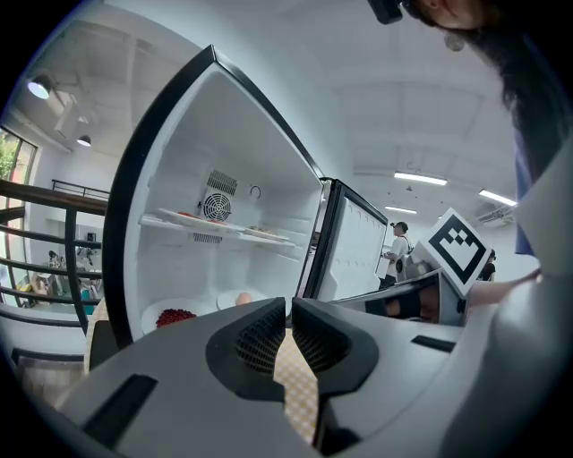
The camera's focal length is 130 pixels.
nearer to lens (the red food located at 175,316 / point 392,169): the red food located at 175,316
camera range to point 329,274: 38 cm
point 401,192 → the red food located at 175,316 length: 580 cm
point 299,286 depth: 39 cm
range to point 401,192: 385 cm
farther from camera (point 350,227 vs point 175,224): point 350,227
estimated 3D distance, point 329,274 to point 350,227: 17 cm
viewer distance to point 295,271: 39 cm
